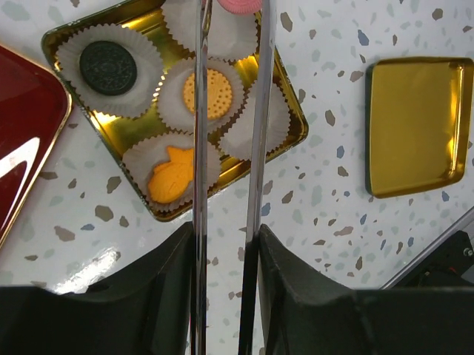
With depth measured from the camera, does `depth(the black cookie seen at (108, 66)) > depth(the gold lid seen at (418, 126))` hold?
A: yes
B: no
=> B
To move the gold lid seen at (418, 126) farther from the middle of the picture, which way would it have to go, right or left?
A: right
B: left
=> A
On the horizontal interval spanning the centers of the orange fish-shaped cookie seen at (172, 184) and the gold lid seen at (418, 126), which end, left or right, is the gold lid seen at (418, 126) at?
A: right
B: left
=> A
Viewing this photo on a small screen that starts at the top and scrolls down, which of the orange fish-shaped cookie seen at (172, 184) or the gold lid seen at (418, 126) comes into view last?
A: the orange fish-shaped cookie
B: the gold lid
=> A
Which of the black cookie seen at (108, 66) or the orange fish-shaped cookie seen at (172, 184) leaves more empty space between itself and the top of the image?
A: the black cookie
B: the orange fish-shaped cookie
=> B
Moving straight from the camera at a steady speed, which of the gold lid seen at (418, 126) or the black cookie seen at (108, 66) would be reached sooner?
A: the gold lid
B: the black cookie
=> B
